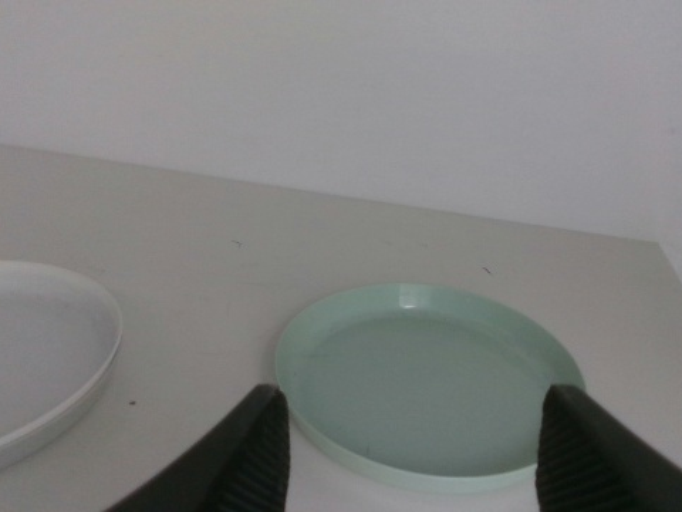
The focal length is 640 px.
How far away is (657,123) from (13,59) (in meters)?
0.622

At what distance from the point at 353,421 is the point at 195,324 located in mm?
134

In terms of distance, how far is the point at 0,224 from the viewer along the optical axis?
532mm

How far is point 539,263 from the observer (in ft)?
1.846

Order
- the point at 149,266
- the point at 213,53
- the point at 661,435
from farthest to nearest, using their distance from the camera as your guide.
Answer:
the point at 213,53, the point at 149,266, the point at 661,435

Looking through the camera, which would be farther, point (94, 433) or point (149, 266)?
point (149, 266)

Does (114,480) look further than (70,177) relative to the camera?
No

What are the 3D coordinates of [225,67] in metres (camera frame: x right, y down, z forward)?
(-0.110, -0.179, 0.622)

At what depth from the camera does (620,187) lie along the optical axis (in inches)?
23.77

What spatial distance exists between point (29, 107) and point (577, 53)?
1.770 ft

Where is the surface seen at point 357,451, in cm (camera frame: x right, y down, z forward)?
(0.9, 10.5, 34.8)

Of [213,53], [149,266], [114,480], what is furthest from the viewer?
[213,53]

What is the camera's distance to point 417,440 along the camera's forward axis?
1.172 feet

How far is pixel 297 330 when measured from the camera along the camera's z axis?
427mm

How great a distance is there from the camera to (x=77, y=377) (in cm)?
38.3

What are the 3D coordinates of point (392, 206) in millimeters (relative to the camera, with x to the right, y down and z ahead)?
(52, -49, 637)

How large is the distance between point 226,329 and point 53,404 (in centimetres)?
11.3

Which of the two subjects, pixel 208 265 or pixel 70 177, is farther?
pixel 70 177

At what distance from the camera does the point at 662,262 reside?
23.24 inches

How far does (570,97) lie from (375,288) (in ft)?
0.886

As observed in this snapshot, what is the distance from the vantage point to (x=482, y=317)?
0.464m

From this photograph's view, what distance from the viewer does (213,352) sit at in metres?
0.415

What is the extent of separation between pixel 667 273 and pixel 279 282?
35.3cm
